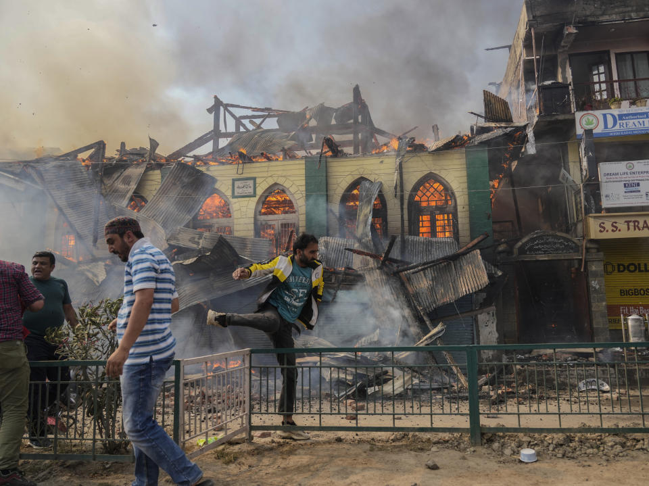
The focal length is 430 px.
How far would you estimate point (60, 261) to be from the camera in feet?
46.1

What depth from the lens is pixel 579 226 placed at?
1352cm

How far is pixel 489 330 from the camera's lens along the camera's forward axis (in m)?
12.6

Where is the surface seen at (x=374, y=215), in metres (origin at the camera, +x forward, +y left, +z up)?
(13.91, -1.59, 0.89)

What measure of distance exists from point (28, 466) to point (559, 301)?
15.4 meters

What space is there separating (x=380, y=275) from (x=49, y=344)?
831cm

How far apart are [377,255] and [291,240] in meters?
2.99

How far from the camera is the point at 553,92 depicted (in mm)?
14211

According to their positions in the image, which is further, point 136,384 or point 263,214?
point 263,214

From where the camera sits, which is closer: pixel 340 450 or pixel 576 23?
pixel 340 450

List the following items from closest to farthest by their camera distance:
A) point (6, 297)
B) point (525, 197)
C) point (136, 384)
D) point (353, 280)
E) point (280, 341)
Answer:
point (136, 384)
point (6, 297)
point (280, 341)
point (353, 280)
point (525, 197)

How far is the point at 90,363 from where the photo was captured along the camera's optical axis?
3877mm

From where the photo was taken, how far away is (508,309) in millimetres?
13109

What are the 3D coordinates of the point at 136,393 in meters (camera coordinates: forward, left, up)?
(2.77, 1.20, -0.96)

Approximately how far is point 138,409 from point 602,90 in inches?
654

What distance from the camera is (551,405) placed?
268 inches

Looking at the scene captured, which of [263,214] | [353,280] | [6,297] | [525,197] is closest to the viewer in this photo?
[6,297]

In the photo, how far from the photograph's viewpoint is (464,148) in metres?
13.5

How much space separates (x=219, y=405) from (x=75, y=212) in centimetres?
1280

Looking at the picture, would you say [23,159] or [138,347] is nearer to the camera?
[138,347]

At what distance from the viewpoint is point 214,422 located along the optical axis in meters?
4.29

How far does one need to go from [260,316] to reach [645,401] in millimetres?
7268

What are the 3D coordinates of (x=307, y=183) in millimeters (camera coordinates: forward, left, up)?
(14109, 559, 1930)
